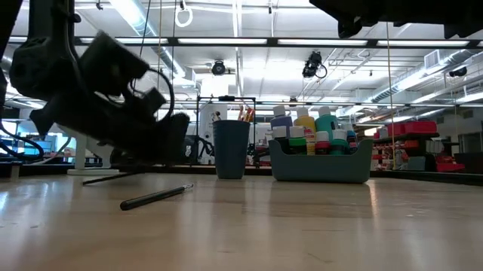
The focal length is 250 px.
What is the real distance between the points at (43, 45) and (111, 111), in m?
0.114
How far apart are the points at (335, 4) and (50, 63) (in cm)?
37.2
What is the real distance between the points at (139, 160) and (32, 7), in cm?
25.7
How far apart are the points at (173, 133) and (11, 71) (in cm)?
21.3
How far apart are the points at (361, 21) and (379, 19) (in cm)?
6.2
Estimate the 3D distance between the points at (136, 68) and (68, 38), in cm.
13.0
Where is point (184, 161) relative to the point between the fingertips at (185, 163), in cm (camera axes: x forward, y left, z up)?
-0.8, 0.0, 0.5
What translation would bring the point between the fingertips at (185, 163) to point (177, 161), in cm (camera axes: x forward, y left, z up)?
-2.4, 0.7, 0.7
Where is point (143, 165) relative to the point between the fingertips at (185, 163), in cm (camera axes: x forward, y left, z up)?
-4.7, 5.7, 0.3
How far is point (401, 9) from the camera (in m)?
0.333
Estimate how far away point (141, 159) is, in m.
0.395
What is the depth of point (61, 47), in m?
0.337
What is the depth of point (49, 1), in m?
0.331
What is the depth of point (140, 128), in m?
0.357
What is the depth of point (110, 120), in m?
0.325
